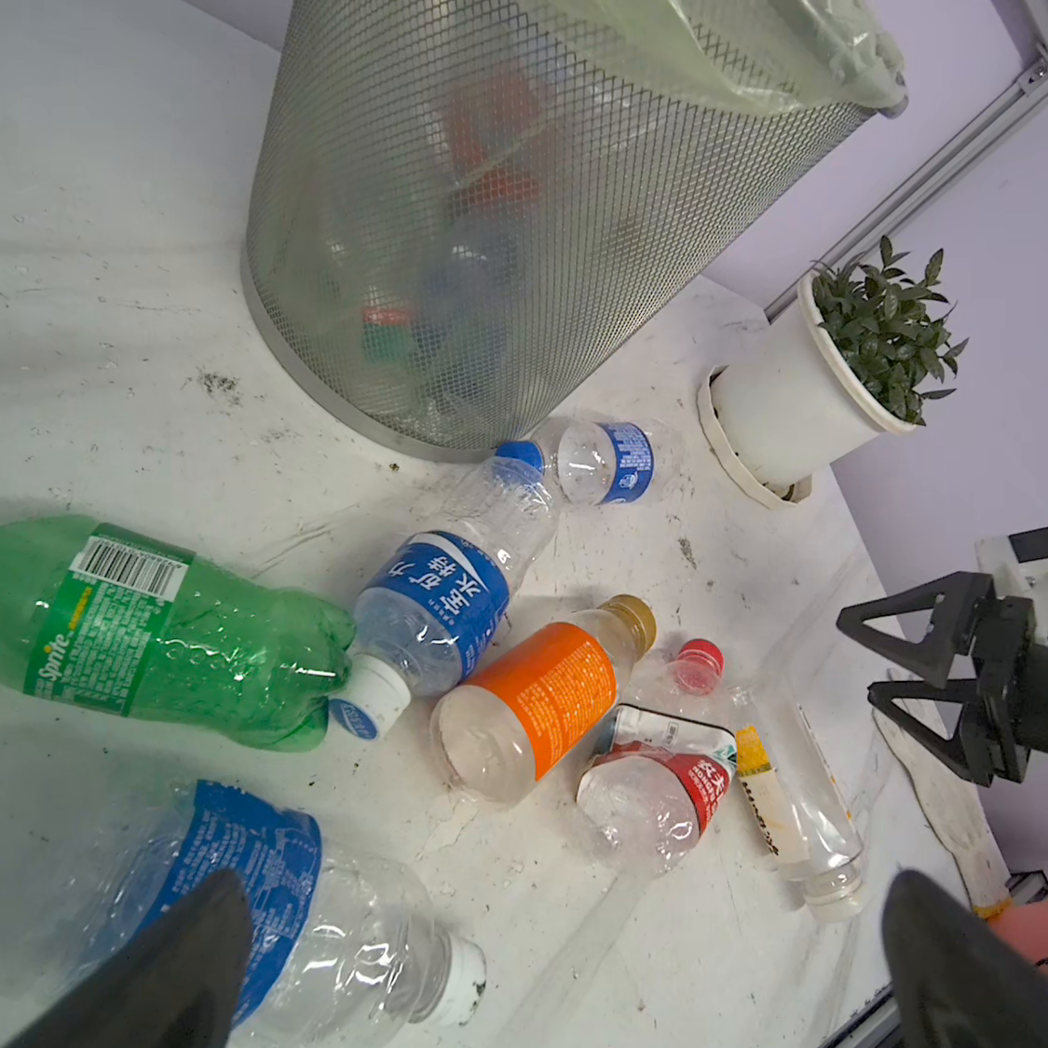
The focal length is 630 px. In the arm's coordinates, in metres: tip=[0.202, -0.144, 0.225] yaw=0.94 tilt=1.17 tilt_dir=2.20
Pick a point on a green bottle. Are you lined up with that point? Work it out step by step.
Green bottle: pixel (107, 622)
Going straight down, the gripper lands at: (228, 981)
Offset right in the picture ≈ -0.076 m
Offset up in the picture ≈ 0.091 m
Picture right, in the arm's axes = (cos(yaw), sin(yaw)) = (cos(0.94), sin(0.94)) = (0.590, 0.808)
Picture up, in the arm's axes = (-sin(yaw), cos(yaw)) = (-0.808, 0.590)
Move = offset right × picture right + offset up × picture up = -0.076 × (0.590, 0.808) + 0.091 × (-0.808, 0.590) = (-0.118, -0.008) m
New position = tip + move = (0.202, -0.144) + (-0.118, -0.008) = (0.084, -0.152) m
Distance to move = √((-0.118)² + (-0.008)²) = 0.118 m
Lined up (within 0.02 m)? 0.118 ≥ 0.02, so no
